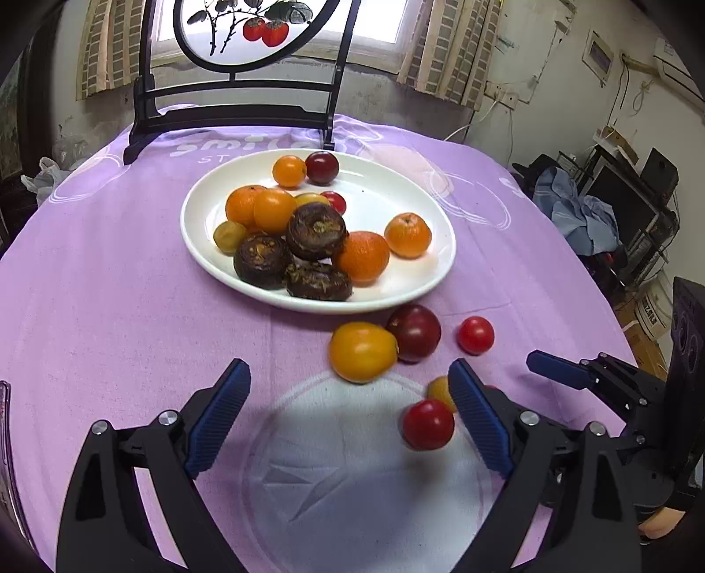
### What distance separates the spot at pixel (x=254, y=366) from the camera (inches)? Roughly is fine. Answer in JSON.
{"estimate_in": 6}

### Need depth of the spot at pixel (x=488, y=456) from the camera. Answer in inches. Roughly is fine. Answer in JSON.
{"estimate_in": 3}

### Which one is less deep in the scene, the spot at pixel (x=543, y=313) or the spot at pixel (x=400, y=155)? Answer in JSON.
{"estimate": "spot at pixel (x=543, y=313)"}

### Is the spot at pixel (x=455, y=218) located more distant from the camera compared to the spot at pixel (x=501, y=287)? Answer in JSON.
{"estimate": true}

### Is the spot at pixel (x=380, y=362) less than 3 inches away from where the picture was taken? Answer in JSON.
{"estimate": false}

